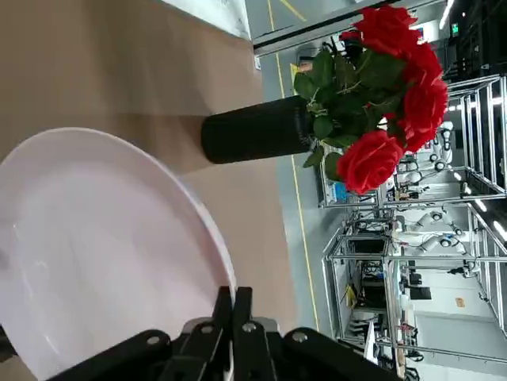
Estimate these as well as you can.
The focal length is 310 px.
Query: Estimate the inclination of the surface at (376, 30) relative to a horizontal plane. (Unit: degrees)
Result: About 88 degrees.
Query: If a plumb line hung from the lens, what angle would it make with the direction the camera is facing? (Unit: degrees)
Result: About 62 degrees.
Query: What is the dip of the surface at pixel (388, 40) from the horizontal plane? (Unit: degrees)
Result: About 67 degrees.
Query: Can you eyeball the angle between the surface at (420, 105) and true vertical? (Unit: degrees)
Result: About 11 degrees.
